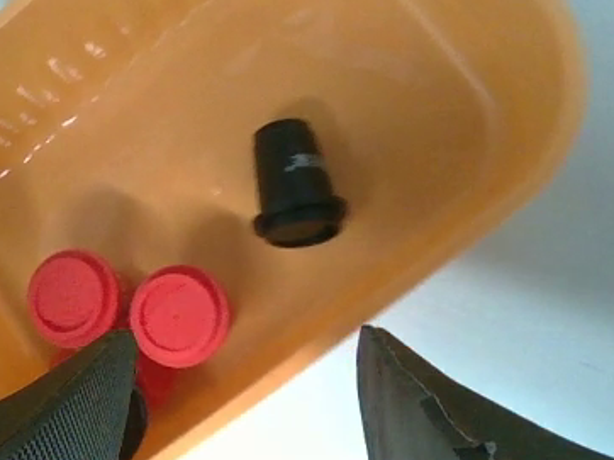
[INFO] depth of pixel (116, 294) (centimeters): 23.8
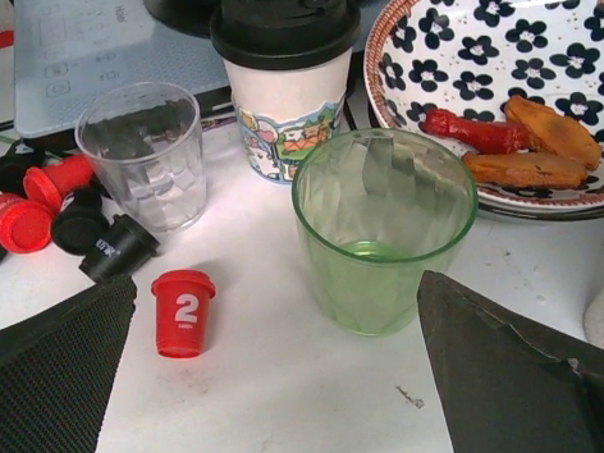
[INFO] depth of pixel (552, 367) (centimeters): 8.1
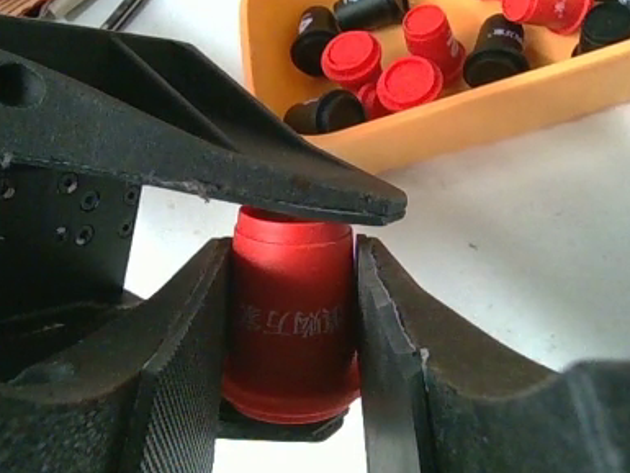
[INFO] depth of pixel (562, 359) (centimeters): 30.8
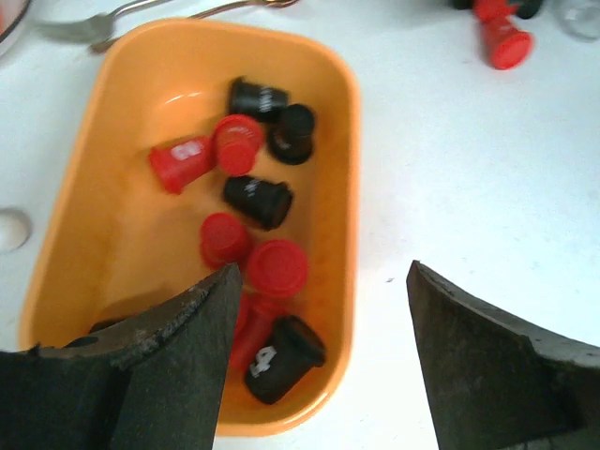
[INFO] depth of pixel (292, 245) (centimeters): 22.4
